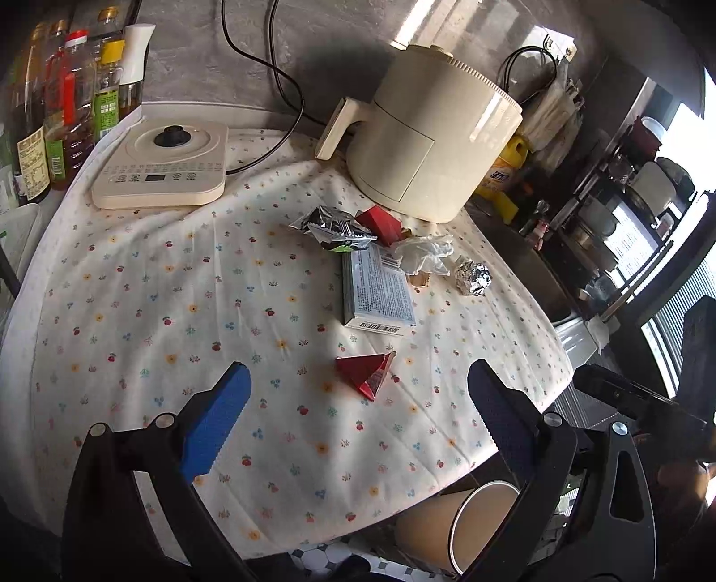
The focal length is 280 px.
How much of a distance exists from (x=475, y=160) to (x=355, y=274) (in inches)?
10.60

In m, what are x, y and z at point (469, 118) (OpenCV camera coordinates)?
(0.149, -0.224, 0.297)

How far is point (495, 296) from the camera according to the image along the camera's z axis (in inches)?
15.44

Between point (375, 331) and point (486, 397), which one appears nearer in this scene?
point (486, 397)

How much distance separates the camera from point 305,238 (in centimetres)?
30.1

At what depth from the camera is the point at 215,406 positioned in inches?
3.11

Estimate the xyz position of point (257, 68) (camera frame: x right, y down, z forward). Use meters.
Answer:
(-0.175, -0.380, 0.345)

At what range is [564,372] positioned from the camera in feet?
1.134

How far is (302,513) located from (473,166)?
45.5 cm

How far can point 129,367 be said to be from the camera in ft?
0.460

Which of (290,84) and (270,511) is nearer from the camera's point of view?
(270,511)

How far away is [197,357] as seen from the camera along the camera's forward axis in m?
0.173

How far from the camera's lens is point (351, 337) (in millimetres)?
239

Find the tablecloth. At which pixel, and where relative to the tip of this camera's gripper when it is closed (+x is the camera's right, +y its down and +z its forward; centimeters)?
(134, 314), offset (-17.7, -1.3, 3.4)

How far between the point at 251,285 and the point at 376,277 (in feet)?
0.385

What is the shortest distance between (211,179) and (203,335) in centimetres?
18.2

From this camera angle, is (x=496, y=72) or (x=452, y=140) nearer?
(x=452, y=140)

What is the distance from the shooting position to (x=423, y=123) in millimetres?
309
